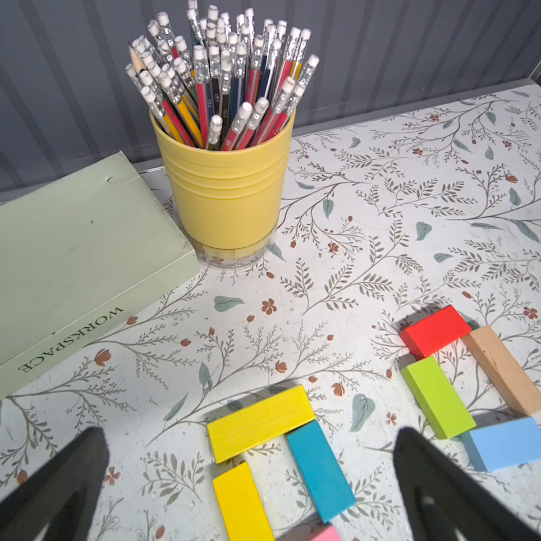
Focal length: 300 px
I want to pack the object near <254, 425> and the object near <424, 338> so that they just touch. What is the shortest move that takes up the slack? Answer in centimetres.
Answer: 11 cm
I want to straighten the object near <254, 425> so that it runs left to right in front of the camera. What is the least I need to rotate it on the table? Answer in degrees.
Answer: 22°
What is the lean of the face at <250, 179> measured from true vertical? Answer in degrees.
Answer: 3°
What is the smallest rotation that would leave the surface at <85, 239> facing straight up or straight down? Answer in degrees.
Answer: 1°
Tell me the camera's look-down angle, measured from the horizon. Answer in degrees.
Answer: 58°
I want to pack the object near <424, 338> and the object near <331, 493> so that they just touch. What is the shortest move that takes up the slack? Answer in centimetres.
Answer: 12 cm
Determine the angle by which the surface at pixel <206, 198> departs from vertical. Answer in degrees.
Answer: 3°
